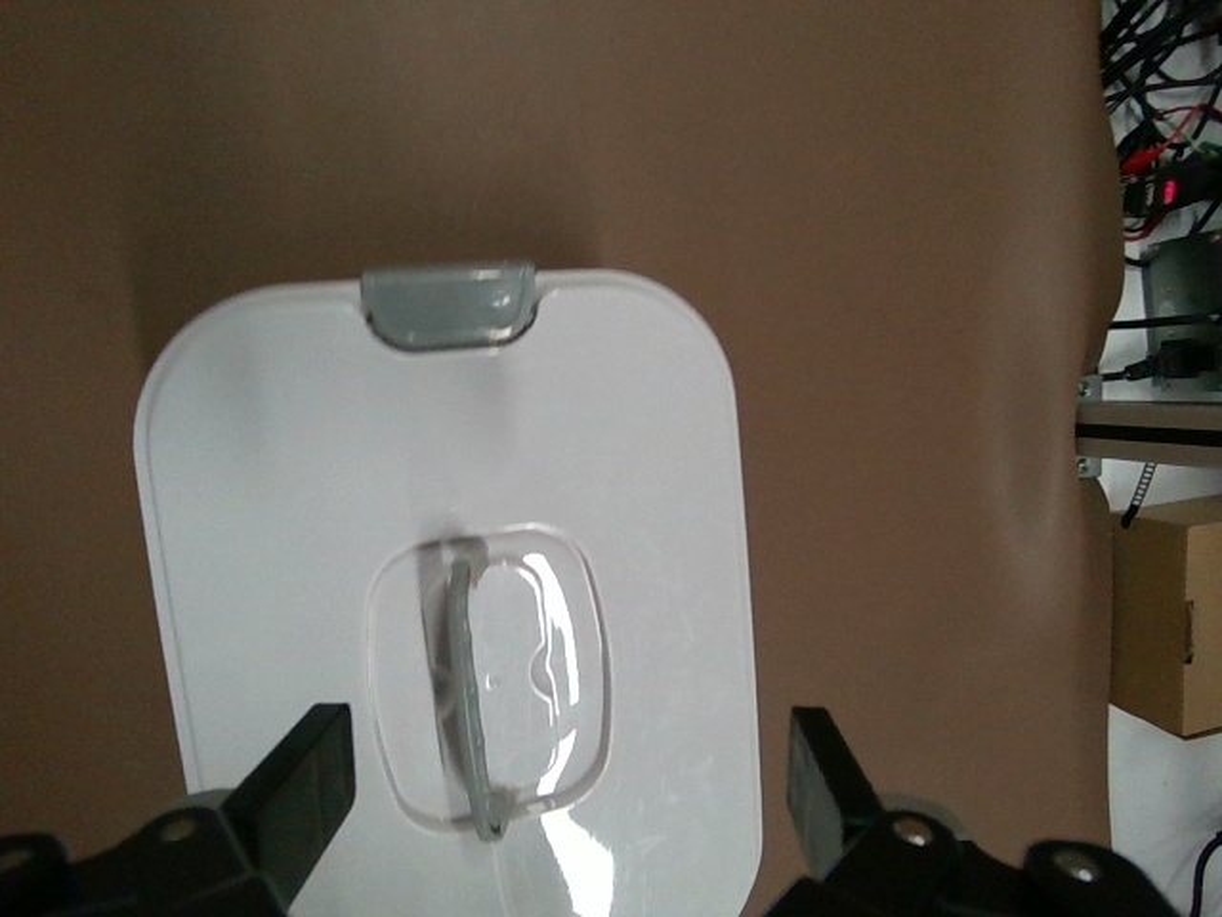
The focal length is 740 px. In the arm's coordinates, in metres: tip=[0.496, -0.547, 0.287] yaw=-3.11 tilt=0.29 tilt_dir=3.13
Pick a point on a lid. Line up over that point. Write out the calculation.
Lid: at (472, 539)
Going straight down, the gripper lands at: (491, 588)
Error right in the image ≈ -0.007 m
Error up in the image ≈ 0.020 m
Image right, in the arm's axes = (cos(yaw), sin(yaw)) = (cos(-3.11), sin(-3.11)) = (-1.000, -0.032)
Image up, in the arm's axes = (-sin(yaw), cos(yaw)) = (0.032, -1.000)
Move = error right × image right + error up × image up = -0.007 × (-1.000, -0.032) + 0.020 × (0.032, -1.000) = (0.008, -0.020) m
Target = tip + move = (0.496, -0.547) + (0.008, -0.020) = (0.504, -0.567) m
Distance to move = √(0.008² + (-0.020)²) = 0.022 m
Lined up already (within 0.02 m)? 0.022 ≥ 0.02, so no
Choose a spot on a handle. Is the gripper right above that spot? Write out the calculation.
Handle: at (485, 807)
Going straight down, the gripper lands at: (491, 588)
Error right in the image ≈ -0.008 m
Error up in the image ≈ -0.087 m
Image right, in the arm's axes = (cos(yaw), sin(yaw)) = (cos(-3.11), sin(-3.11)) = (-1.000, -0.032)
Image up, in the arm's axes = (-sin(yaw), cos(yaw)) = (0.032, -1.000)
Move = error right × image right + error up × image up = -0.008 × (-1.000, -0.032) + (-0.087) × (0.032, -1.000) = (0.005, 0.087) m
Target = tip + move = (0.496, -0.547) + (0.005, 0.087) = (0.501, -0.460) m
Distance to move = √(0.005² + 0.087²) = 0.087 m
Lined up (within 0.02 m)? 0.087 ≥ 0.02, so no
